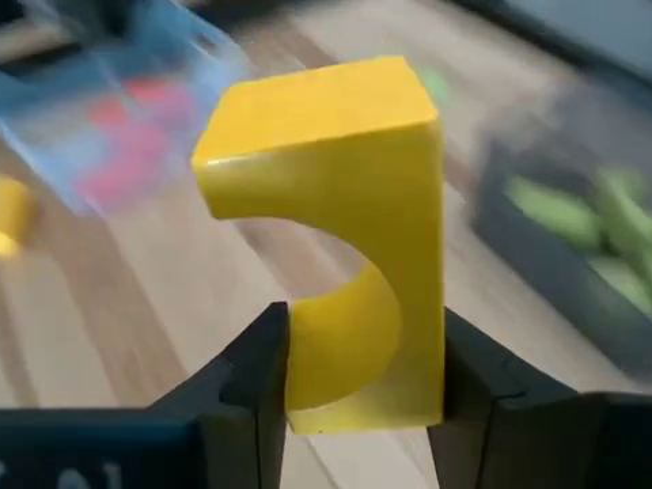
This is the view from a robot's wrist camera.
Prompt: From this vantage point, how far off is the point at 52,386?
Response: Approximately 0.28 m

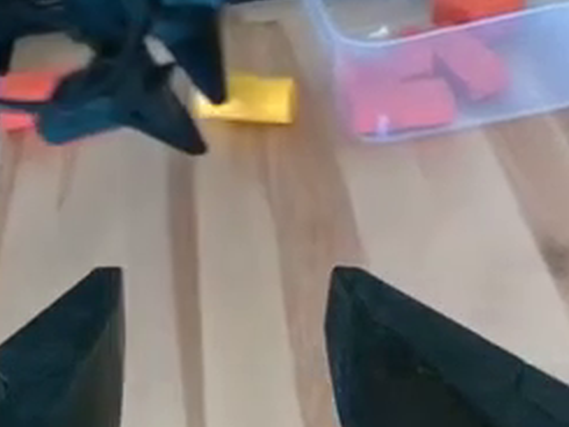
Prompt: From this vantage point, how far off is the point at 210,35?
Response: Approximately 0.45 m

